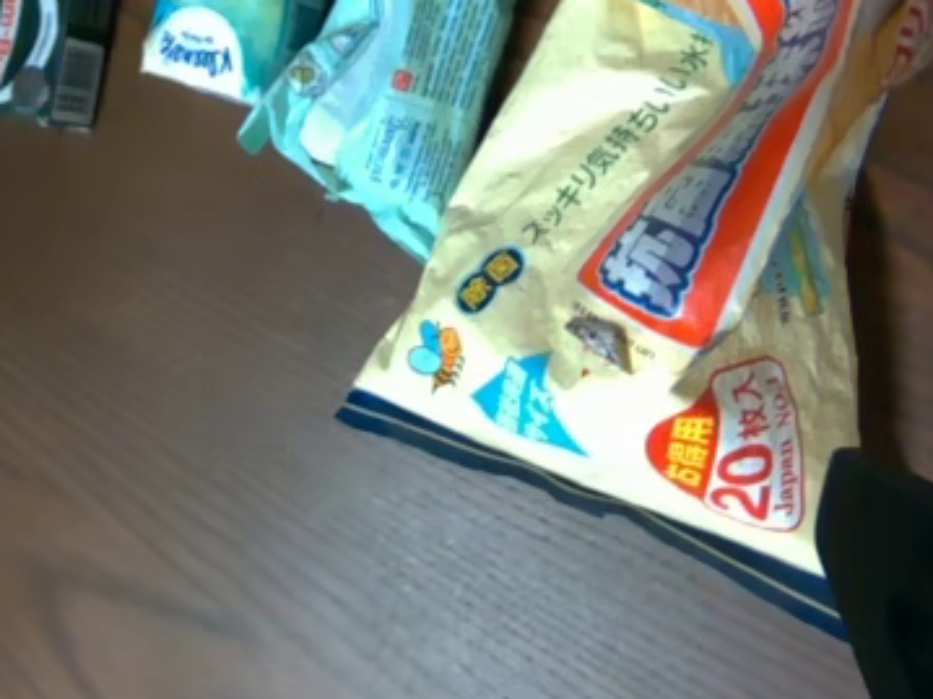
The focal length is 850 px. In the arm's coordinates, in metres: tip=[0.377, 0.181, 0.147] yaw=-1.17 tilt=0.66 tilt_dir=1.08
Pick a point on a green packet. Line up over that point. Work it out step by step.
Green packet: pixel (37, 6)
Where the gripper would land: (566, 427)
Offset right in the image ≈ -0.194 m
Offset up in the image ≈ 0.132 m
Image right, in the arm's axes = (cos(yaw), sin(yaw)) = (cos(-1.17), sin(-1.17)) = (0.390, -0.921)
Image up, in the arm's axes = (-sin(yaw), cos(yaw)) = (0.921, 0.390)
Move = offset right × image right + offset up × image up = -0.194 × (0.390, -0.921) + 0.132 × (0.921, 0.390) = (0.046, 0.230) m
New position = tip + move = (0.377, 0.181) + (0.046, 0.230) = (0.423, 0.411) m
Length of the move = √(0.046² + 0.230²) = 0.235 m
Lined up already (within 0.02 m)? 0.235 ≥ 0.02, so no
